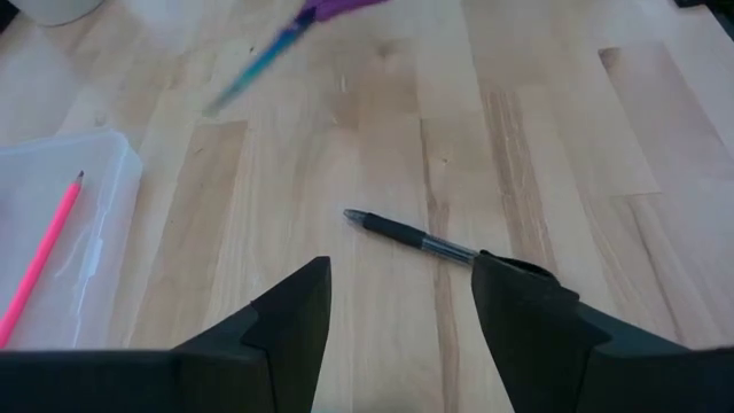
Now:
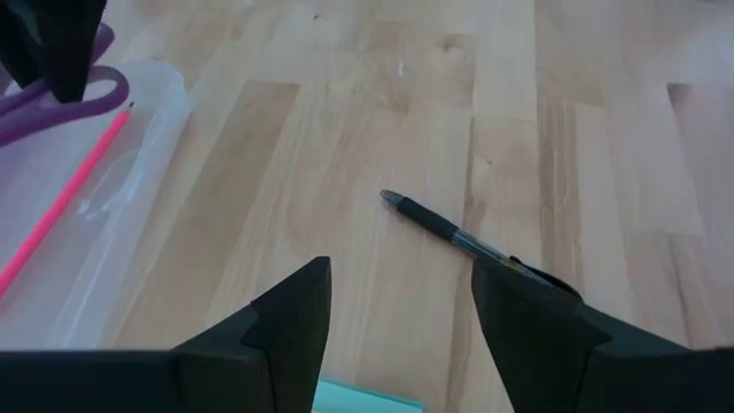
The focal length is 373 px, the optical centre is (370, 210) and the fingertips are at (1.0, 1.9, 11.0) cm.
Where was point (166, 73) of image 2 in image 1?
[111, 138]
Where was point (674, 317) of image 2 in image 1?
[646, 277]
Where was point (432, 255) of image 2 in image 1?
[404, 265]
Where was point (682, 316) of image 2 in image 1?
[653, 274]
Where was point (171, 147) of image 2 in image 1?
[129, 209]
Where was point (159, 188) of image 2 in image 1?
[125, 253]
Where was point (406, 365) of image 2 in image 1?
[399, 379]
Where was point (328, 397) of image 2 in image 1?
out of view
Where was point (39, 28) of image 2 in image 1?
out of view
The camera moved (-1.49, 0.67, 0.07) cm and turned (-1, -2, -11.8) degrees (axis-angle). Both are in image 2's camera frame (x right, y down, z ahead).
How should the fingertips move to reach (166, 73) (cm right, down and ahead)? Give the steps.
Same point in image 1: (111, 138)
Lens distortion: small, but the point shifts too little to triangulate reliably
Depth ~ 27.5 cm
Right of the camera ~ -15.2 cm
Down from the camera ~ -10.2 cm
Offset = (right, down, depth) - fingertips = (-15.2, -10.2, 27.5) - (1.0, 1.9, 11.0) = (-16.2, -12.1, 16.5) cm
Between the fingers? no
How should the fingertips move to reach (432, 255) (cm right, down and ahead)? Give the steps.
Same point in image 1: (404, 265)
Lens distortion: small
With the camera's turn undone = (404, 265) rotated by (1, 2, 11.8) degrees = (406, 266)
Shift in x = 406 - 432 = -26 px
Pixels from centre = 406 - 370 = 36 px
Depth = (focal length * move right - pixels from centre * move ahead) / shift = (373 * (-1.49) - 36 * 0.07) / (-26) = (-555.77 - 2.52) / (-26) = -558.29 / (-26) = 21.5 cm
Right of the camera = (x - centre x) * depth / focal length = (432 - 370) * 21.5 / 373 = 3.6 cm
Down from the camera = (y - centre y) * depth / focal length = (255 - 210) * 21.5 / 373 = 2.6 cm
Offset = (right, down, depth) - fingertips = (3.6, 2.6, 21.5) - (1.0, 1.9, 11.0) = (2.6, 0.7, 10.5) cm
Between the fingers? no
